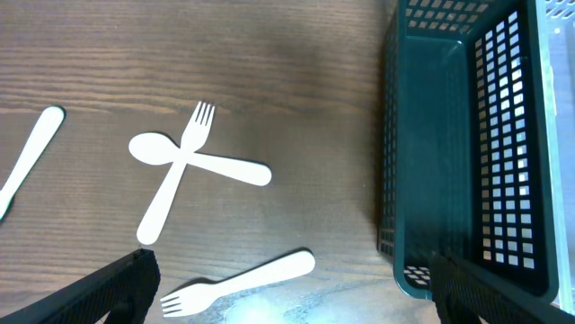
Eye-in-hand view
Operator: In a top-bottom mirrored copy of this photo, which side shows the teal basket seen at (468, 208), left or right?
Robot: right
Operator: To keep the part of the teal basket seen at (468, 208) in the shot while discarding one half, left or right, which half goes?
Robot: left
